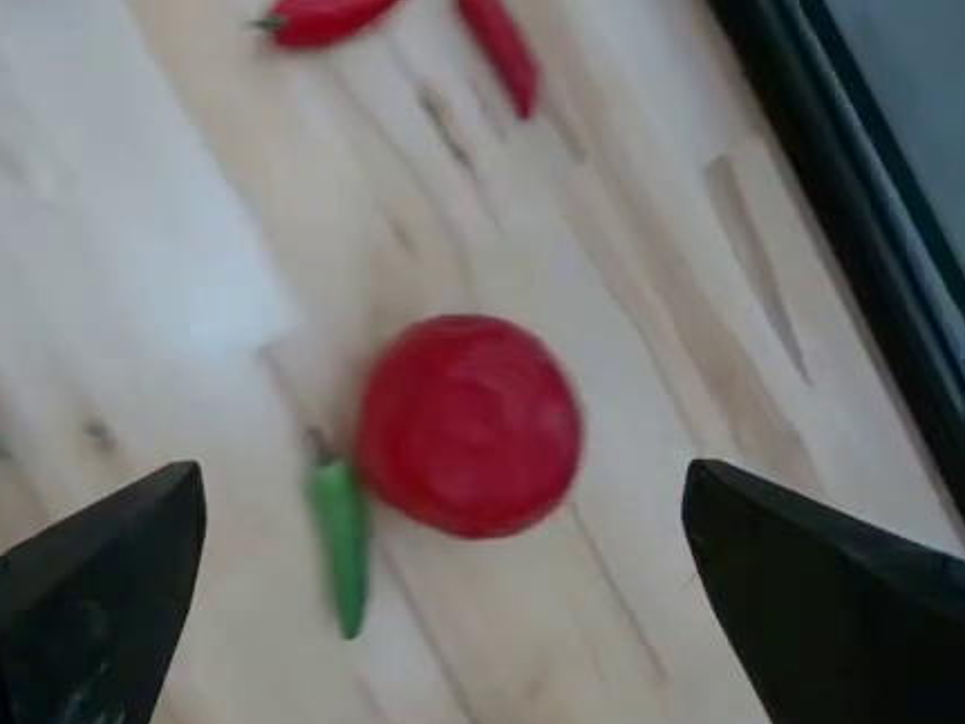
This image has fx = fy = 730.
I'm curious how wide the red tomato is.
about 6.5 centimetres
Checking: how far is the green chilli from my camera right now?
about 22.9 centimetres
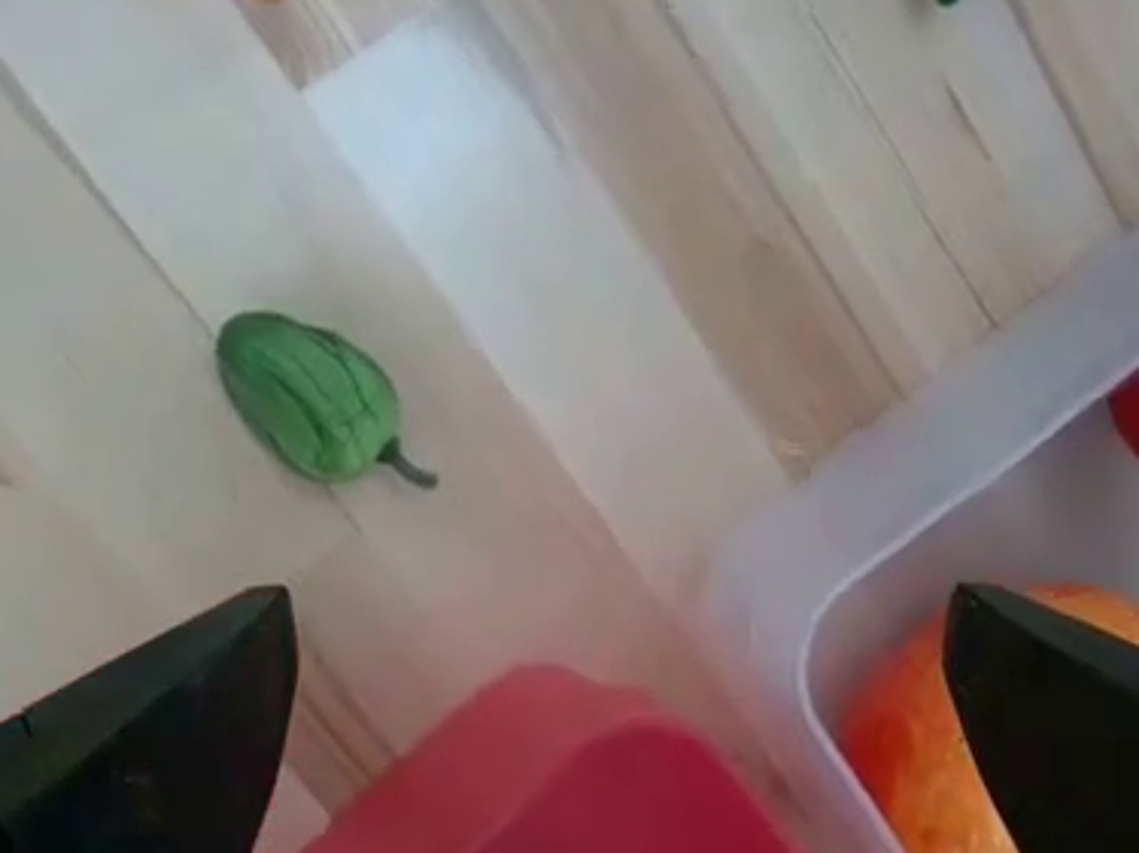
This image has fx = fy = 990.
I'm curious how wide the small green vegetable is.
about 2.7 centimetres
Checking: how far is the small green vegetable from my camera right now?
about 19.0 centimetres
